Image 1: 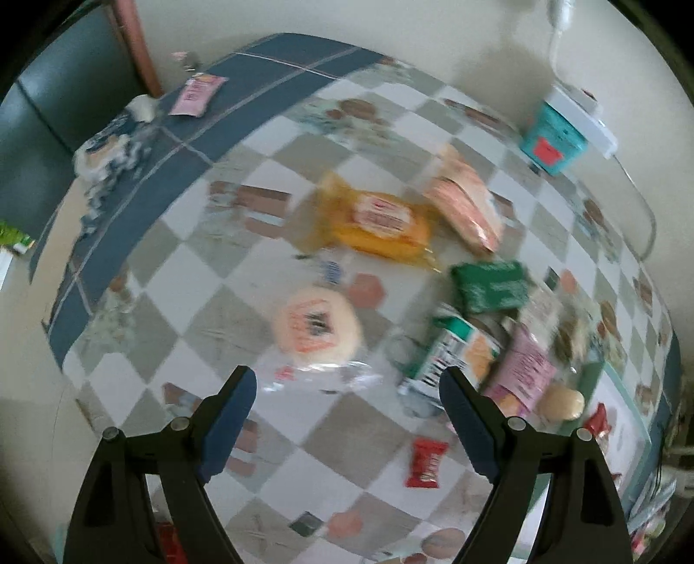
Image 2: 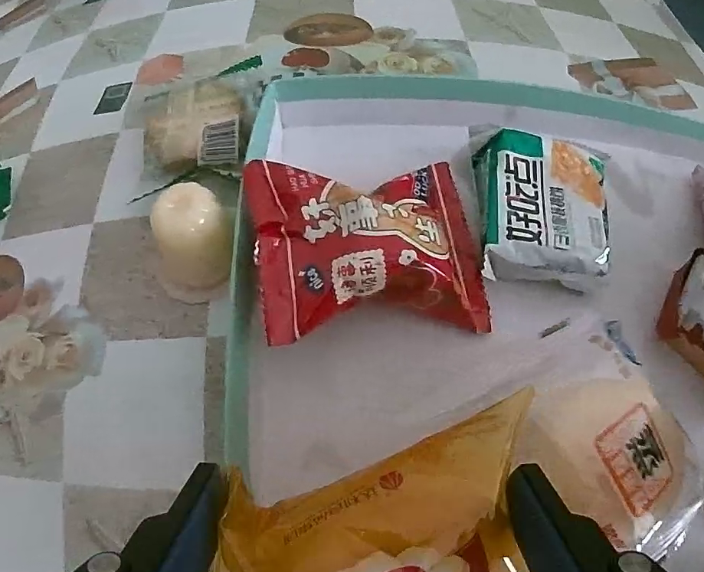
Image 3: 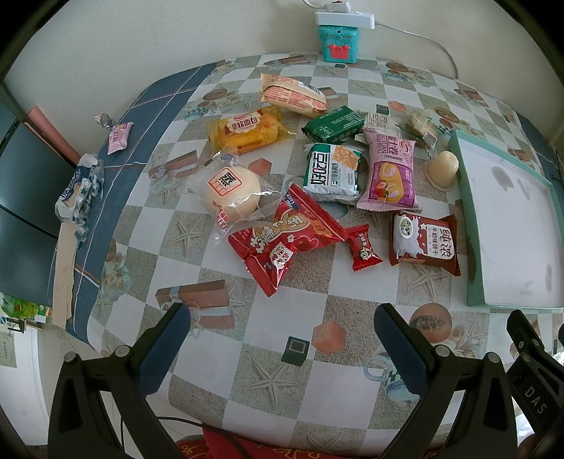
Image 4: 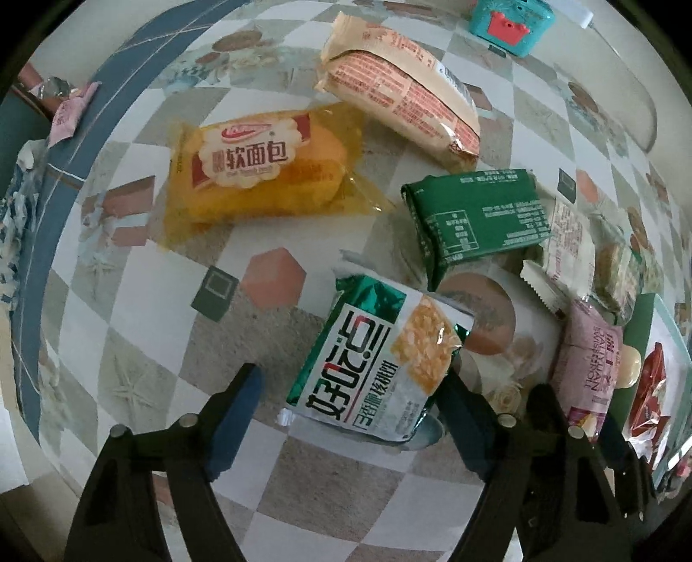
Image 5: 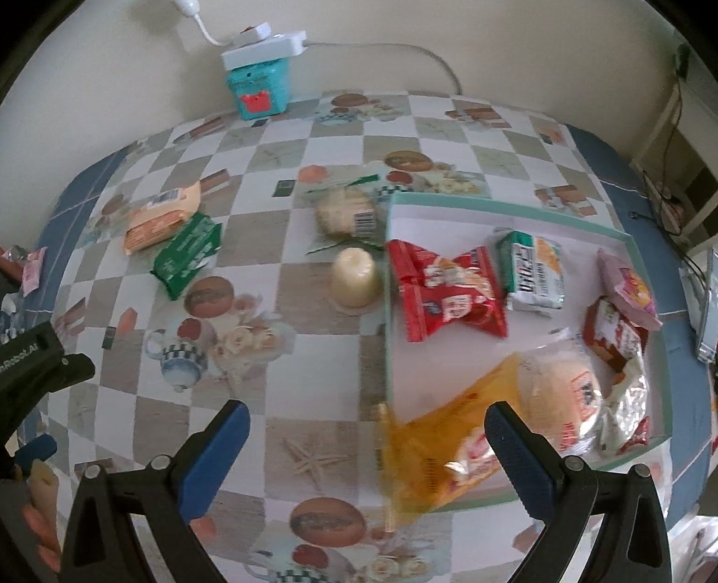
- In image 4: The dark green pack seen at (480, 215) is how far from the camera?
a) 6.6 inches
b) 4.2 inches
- b
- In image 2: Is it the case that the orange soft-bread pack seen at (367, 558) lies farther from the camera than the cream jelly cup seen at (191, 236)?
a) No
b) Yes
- a
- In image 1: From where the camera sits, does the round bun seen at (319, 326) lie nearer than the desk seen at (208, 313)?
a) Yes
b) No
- a
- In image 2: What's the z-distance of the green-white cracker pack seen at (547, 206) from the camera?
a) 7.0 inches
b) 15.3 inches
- a
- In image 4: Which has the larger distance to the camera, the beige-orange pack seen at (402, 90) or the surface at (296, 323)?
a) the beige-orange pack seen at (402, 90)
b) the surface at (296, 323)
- b
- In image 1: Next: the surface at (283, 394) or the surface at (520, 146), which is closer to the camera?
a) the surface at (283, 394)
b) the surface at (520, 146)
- a
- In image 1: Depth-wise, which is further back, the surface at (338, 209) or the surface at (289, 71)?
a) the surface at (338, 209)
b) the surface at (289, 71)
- b
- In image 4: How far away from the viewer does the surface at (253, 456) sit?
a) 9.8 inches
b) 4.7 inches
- b
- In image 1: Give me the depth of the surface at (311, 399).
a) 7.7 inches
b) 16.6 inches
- a
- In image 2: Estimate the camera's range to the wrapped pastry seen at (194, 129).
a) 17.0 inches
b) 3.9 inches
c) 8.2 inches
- c
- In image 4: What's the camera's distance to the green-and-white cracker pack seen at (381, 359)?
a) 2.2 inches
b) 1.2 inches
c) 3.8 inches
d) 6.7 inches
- c
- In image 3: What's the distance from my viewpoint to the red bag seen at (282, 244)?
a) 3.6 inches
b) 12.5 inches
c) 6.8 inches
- c
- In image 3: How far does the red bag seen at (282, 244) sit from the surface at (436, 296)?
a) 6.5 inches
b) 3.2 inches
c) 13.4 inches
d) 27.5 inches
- a
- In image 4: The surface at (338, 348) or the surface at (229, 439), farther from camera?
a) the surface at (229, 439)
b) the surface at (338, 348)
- b
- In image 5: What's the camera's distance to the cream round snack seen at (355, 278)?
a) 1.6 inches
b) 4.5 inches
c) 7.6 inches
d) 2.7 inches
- c
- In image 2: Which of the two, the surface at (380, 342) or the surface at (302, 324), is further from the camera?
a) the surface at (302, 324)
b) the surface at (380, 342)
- b
